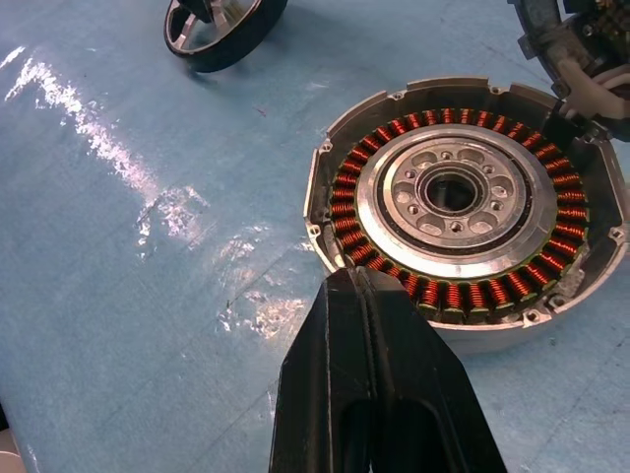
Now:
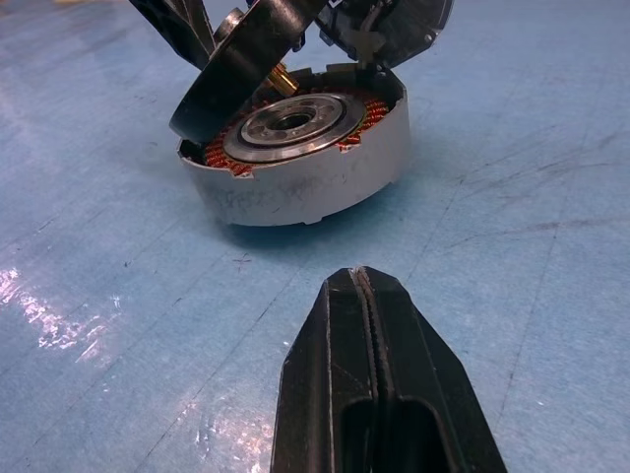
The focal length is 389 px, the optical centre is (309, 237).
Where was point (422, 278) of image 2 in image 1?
[562, 420]
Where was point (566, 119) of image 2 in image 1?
out of view
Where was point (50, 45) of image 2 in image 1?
out of view
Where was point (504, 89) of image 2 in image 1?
out of view
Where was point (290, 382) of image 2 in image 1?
on the gripper
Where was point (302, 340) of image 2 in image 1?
on the gripper
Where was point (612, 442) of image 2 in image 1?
out of view
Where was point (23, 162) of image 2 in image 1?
[120, 102]
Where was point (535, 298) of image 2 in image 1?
out of view
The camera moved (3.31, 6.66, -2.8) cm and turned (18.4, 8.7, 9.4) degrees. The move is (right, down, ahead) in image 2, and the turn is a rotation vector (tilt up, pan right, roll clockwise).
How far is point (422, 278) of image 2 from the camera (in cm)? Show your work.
In image 1: (562, 420)
Lens distortion: small
Without the rotation = (562, 420) rotated by (-18.4, -8.7, -9.4) degrees = (565, 527)
Shift in y = 527 − 278 = 249 px
Pixels from centre = 527 − 237 = 290 px
Depth = (focal length × move down − pixels from centre × move ahead) ÷ shift = (389 × 6.66 − 290 × (-2.8)) ÷ 249 = (2590.74 − (-812)) ÷ 249 = 3402.74 ÷ 249 = 13.7 cm
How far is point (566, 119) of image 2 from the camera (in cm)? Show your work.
In image 1: out of view, so can't triangulate
Depth ≈ 19.1 cm
